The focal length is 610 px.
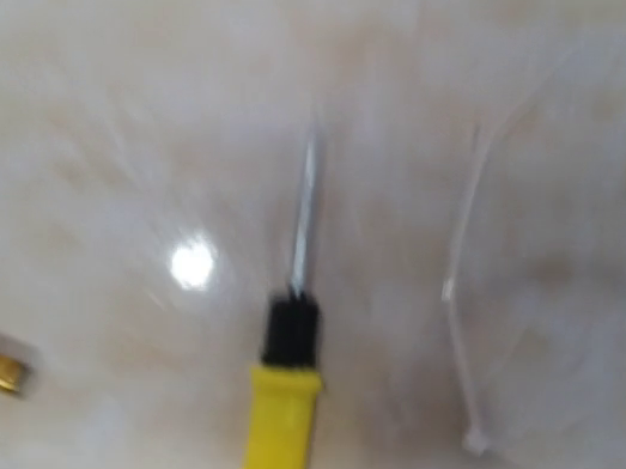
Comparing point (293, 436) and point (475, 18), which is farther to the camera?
point (475, 18)

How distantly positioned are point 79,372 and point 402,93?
0.124 m

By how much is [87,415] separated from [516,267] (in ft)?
0.424

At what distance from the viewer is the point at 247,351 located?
0.546ft

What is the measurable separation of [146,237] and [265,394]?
0.181 ft

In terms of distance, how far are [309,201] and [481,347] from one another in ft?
0.210

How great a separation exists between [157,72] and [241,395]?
0.098m

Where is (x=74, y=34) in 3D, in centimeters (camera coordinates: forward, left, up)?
(17.9, 7.5, 6.3)

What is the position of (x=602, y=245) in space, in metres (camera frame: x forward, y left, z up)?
(0.174, -0.087, -0.004)

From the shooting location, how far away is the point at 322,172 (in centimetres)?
17.5

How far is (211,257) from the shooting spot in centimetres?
17.0

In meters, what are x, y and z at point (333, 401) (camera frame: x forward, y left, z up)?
(0.165, -0.006, -0.046)

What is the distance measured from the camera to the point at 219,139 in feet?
0.575

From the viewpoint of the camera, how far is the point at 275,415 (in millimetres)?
161

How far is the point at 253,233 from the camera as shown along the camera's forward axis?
0.563 feet

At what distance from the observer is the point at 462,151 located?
177 mm

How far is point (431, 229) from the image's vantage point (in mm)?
173

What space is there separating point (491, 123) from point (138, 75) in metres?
0.108

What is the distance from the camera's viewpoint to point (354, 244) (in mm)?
172
